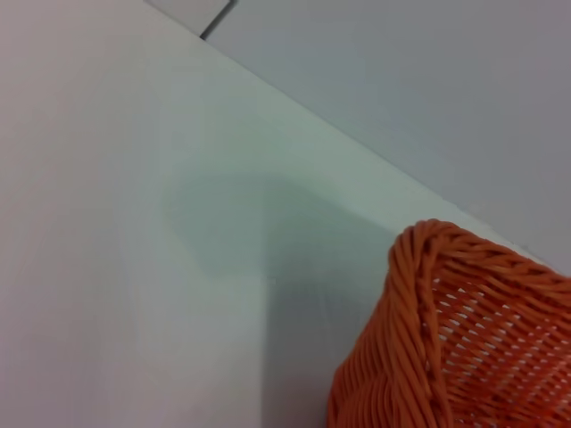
Query: Can you tell how far point (x=205, y=13) is from the camera (mm)? Tell me briefly.
Result: 326 millimetres.
Query: Can you tell how far point (x=320, y=378) is from the camera (mm)? Tell me briefly.
Result: 265 millimetres.
Query: Can you tell how far point (x=538, y=299) is from the camera (mm)? Tell me briefly.
Result: 267 millimetres.
Query: Can you tell how far point (x=540, y=376) is from the camera (mm)? Tell me briefly.
Result: 286 millimetres.
Query: Can you tell how far point (x=341, y=168) is from the camera (mm)? Tell me briefly.
Result: 383 millimetres.
Query: Can you tell how far point (x=568, y=172) is from the camera (mm)? Tell me briefly.
Result: 456 millimetres.
Query: Between point (x=540, y=376) and point (x=205, y=13), what's the distance (mm)? Tell me briefly.
Result: roughly 275 millimetres
